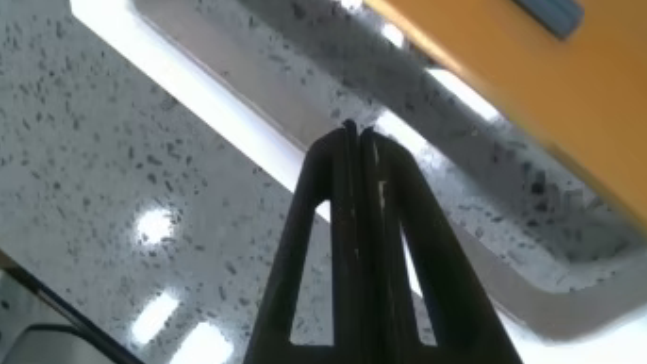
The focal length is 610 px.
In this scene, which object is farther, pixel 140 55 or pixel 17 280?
pixel 17 280

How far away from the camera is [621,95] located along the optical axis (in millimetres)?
112

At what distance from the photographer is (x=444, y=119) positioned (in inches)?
5.97

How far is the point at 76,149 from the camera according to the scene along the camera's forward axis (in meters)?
0.201

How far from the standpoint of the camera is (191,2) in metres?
0.158

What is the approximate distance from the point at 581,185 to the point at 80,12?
0.122 meters

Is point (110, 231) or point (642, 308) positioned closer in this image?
point (642, 308)

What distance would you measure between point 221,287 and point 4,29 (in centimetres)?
10.7

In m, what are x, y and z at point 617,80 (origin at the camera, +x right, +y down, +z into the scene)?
(0.055, -0.019, 0.115)

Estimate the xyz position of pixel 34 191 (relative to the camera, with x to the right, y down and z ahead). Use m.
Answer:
(-0.105, 0.003, 0.219)

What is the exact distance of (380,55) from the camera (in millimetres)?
149

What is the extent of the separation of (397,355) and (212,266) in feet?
0.444

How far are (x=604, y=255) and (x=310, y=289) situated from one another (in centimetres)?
8.6

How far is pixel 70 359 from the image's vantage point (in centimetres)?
33.8

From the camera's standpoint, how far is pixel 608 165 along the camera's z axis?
0.307 feet

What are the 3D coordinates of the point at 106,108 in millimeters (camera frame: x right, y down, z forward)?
(-67, -23, 187)

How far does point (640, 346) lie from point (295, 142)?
0.274 feet

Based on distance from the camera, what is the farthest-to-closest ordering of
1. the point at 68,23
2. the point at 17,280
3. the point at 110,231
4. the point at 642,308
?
1. the point at 17,280
2. the point at 110,231
3. the point at 68,23
4. the point at 642,308

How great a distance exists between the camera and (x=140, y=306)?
231 mm

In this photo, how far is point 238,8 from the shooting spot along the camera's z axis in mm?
155

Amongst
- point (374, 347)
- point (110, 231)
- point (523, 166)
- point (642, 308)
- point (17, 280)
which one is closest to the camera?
point (374, 347)

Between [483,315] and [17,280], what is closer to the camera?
[483,315]

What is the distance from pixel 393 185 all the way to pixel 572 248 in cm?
7.1
